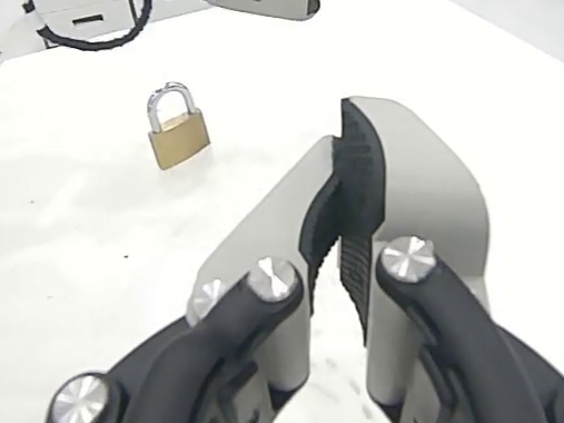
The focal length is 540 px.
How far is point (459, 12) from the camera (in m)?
0.586
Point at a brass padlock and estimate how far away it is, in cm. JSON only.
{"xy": [180, 137], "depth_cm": 40.5}
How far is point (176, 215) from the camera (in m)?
0.360
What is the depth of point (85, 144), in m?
0.443
